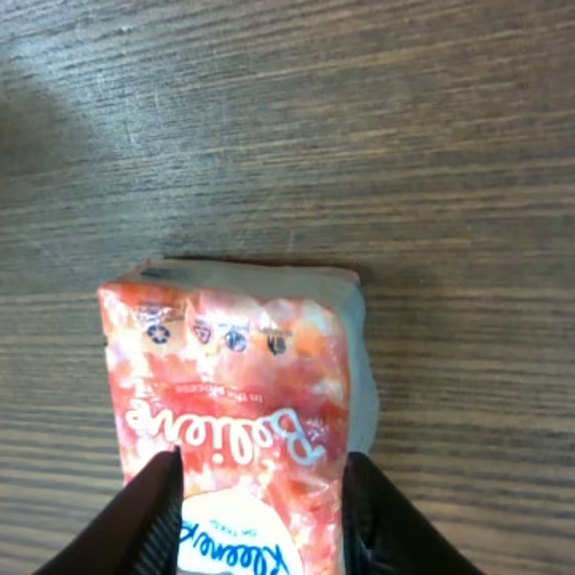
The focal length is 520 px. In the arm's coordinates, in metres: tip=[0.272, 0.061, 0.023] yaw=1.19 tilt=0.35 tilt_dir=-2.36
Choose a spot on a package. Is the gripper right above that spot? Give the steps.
Package: pixel (243, 388)
Going straight down, the gripper lands at: (267, 462)
Offset right in the picture ≈ -0.006 m
Offset up in the picture ≈ 0.015 m
Picture right, in the arm's axes = (cos(yaw), sin(yaw)) = (cos(1.19), sin(1.19)) = (0.372, 0.928)
Picture up, in the arm's axes = (-sin(yaw), cos(yaw)) = (-0.928, 0.372)
Move = offset right * picture right + offset up * picture up = -0.006 * (0.372, 0.928) + 0.015 * (-0.928, 0.372) = (-0.016, 0.000) m
Target = tip + move = (0.272, 0.061) + (-0.016, 0.000) = (0.256, 0.061) m
Distance to move = sqrt((-0.016)^2 + 0.000^2) = 0.016 m
Lined up (within 0.02 m)? 0.016 < 0.02, so yes
